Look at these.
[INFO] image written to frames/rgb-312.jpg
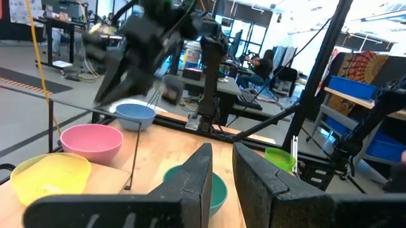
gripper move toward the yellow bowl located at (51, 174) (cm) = 31.0 to the left / 18.8 down / 23.6 forward
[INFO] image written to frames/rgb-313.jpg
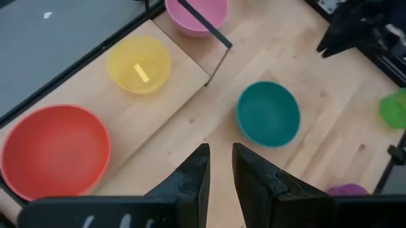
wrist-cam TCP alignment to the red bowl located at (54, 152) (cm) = 27.1 to the left / 12.4 down
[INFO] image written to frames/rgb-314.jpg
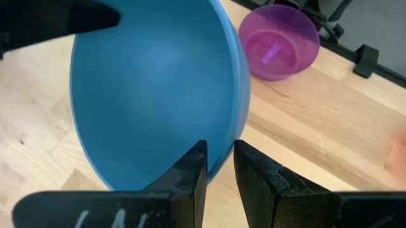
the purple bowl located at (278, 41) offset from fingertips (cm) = 11.3 to the right / 5.6 up / 26.8 forward
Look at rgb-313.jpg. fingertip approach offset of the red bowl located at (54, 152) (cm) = 21.2
